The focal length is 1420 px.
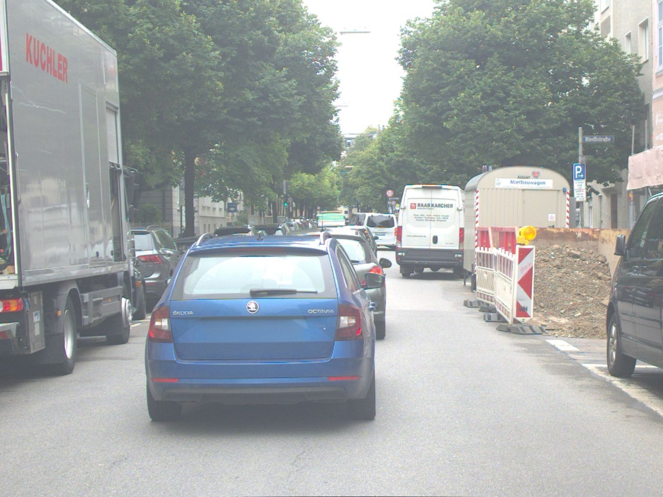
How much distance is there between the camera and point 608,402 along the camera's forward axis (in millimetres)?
12598

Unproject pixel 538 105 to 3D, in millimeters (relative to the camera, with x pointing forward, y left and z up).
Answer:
(44396, -6499, 4455)

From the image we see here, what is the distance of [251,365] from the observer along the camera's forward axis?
9952mm

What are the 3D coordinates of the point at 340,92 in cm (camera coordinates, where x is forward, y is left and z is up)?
(4476, -29, 488)

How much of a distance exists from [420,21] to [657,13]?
7.97 metres

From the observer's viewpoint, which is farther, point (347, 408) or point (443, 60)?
point (443, 60)

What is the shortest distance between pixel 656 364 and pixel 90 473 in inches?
244

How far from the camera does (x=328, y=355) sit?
9986mm

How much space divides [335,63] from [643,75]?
1028 centimetres

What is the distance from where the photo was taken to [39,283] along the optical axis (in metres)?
13.0

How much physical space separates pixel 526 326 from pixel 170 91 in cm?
1197

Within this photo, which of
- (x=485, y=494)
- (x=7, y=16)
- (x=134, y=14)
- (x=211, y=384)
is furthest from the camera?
(x=134, y=14)

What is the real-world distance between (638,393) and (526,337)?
267 inches

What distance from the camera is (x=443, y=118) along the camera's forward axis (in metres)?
46.3

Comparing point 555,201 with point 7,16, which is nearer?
point 7,16

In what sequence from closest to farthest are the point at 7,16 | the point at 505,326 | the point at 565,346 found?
the point at 7,16
the point at 565,346
the point at 505,326

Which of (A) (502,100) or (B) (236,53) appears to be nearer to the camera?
(B) (236,53)

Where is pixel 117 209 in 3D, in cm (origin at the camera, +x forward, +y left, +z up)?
(1698, 256, 47)

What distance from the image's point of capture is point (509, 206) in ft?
106

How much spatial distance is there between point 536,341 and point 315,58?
24311 millimetres

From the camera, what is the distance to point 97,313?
16.1 meters

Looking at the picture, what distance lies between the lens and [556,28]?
45.5m

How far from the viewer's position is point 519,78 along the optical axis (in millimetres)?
44679
